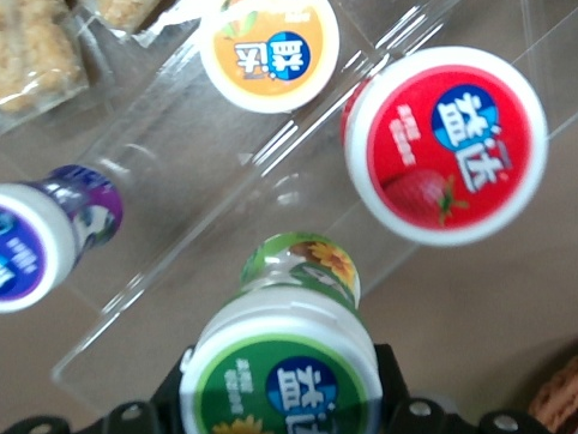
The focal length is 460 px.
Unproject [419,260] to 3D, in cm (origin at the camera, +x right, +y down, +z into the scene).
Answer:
(10.6, 3.6, 37.1)

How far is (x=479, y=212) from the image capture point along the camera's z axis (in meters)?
0.126

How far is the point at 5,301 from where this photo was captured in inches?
8.28

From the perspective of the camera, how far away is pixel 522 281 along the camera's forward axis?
14.58 inches

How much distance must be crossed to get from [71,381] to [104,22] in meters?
0.303

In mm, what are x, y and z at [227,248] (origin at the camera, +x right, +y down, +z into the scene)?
(-49, 25, 377)

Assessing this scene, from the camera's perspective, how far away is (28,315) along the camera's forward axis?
0.406 metres

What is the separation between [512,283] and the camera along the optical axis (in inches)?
14.62

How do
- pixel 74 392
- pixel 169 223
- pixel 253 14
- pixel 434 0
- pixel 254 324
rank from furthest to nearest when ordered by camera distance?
pixel 74 392 → pixel 169 223 → pixel 434 0 → pixel 253 14 → pixel 254 324

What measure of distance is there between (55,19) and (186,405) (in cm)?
28.6

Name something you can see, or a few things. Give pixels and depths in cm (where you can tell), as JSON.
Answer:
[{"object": "clear rack", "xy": [329, 172]}, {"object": "red-capped bottle", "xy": [447, 144], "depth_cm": 12.1}, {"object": "green gum", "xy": [282, 401], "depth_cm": 12.0}]

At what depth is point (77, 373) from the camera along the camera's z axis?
1.369 feet

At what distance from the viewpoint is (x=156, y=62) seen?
342 mm

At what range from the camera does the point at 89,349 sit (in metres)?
0.410

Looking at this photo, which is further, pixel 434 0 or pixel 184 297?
pixel 184 297

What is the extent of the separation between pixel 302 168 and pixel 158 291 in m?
0.158

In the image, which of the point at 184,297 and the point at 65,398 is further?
the point at 65,398

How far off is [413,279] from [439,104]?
0.909ft
